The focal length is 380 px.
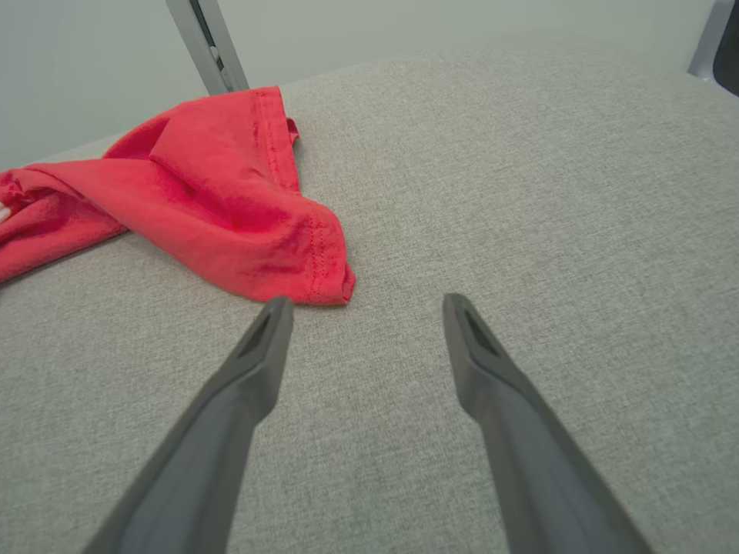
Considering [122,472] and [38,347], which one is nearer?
[122,472]

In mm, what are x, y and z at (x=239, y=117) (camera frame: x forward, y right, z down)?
(255, -89, -109)

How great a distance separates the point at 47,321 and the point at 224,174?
5.29 inches

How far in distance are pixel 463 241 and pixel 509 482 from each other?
15.3cm

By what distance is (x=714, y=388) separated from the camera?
153 mm

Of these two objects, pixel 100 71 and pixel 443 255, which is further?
pixel 100 71

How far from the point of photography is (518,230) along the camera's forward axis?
209mm

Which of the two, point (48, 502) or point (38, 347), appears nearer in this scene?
point (48, 502)

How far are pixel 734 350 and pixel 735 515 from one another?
0.065 metres

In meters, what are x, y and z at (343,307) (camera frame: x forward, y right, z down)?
(0.191, -0.013, 0.015)

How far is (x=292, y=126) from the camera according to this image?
0.288 meters

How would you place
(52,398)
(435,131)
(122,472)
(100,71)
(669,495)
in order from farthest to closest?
(100,71)
(435,131)
(52,398)
(122,472)
(669,495)

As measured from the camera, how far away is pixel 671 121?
258mm

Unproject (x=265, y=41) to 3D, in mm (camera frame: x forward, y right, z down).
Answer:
(681, -189, -433)

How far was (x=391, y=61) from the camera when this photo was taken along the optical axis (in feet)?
1.304

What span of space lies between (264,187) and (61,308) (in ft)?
0.464

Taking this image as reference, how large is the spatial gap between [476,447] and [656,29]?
3.338ft

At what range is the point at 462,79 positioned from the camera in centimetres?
33.3

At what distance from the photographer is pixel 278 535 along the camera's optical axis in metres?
0.141

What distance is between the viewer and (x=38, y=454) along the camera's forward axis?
16.4 centimetres

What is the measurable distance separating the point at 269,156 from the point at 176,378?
15.2 cm

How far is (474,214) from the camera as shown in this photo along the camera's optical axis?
220 mm

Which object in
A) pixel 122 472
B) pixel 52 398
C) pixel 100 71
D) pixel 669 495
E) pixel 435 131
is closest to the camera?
pixel 669 495
